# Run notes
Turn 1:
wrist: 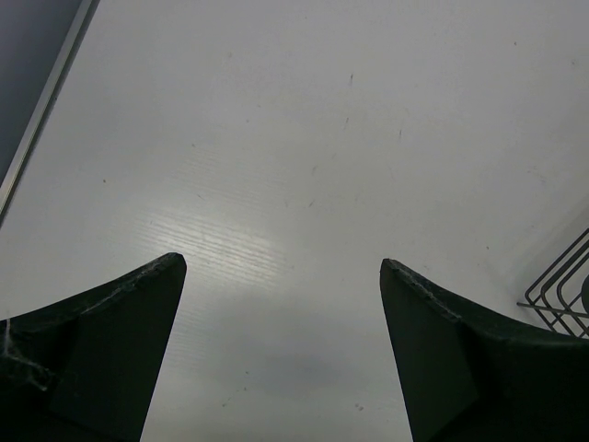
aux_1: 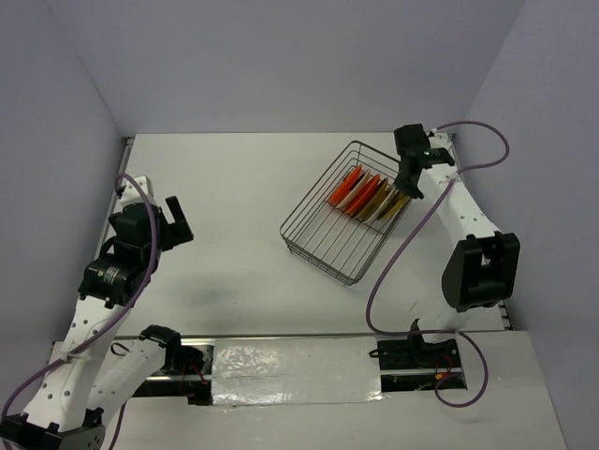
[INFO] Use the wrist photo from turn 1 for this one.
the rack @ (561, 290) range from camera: 40 cm
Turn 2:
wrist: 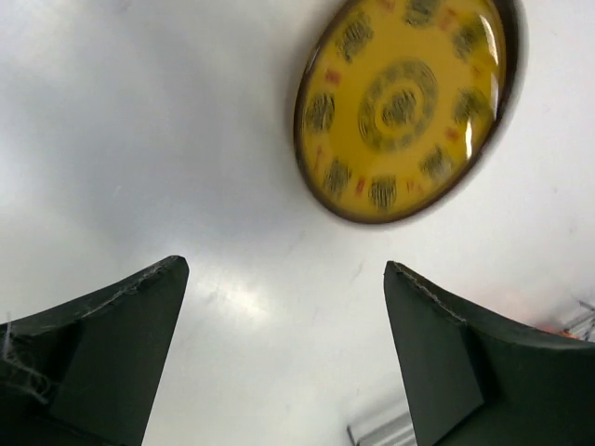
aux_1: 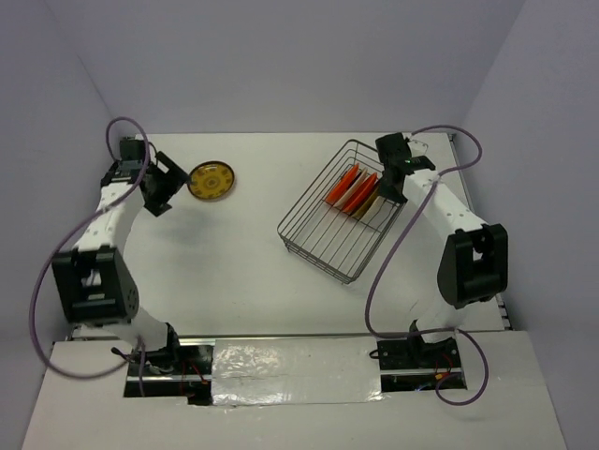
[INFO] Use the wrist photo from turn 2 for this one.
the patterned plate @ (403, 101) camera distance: 21 cm
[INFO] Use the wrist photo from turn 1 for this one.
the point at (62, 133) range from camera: 36 cm
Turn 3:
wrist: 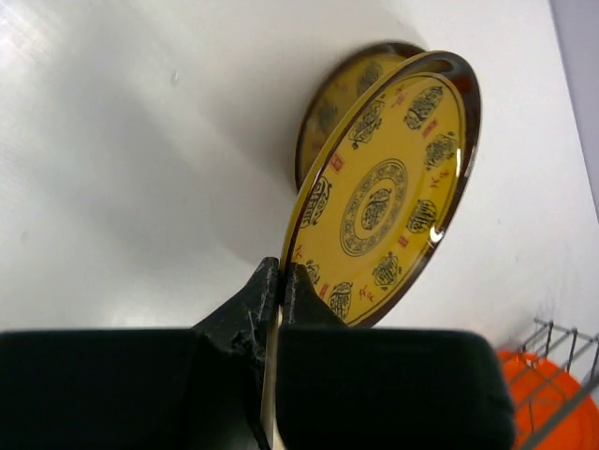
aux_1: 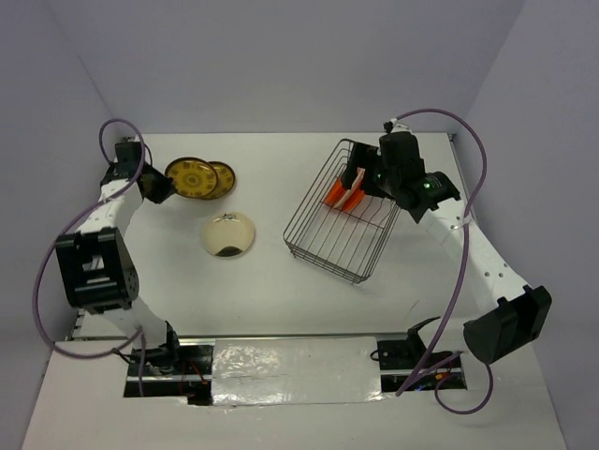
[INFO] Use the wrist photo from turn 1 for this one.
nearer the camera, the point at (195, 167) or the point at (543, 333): the point at (543, 333)
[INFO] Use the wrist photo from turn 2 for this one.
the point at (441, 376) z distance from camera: 9 cm
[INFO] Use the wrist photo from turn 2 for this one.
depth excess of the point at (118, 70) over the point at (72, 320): 7 cm
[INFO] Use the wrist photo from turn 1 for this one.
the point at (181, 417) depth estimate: 33 cm
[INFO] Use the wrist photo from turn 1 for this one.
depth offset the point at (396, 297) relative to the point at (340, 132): -27 cm
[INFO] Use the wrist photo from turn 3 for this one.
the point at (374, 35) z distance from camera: 25 cm
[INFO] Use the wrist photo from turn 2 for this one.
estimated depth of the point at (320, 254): 25 cm
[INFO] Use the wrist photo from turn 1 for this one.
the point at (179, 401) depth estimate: 34 cm
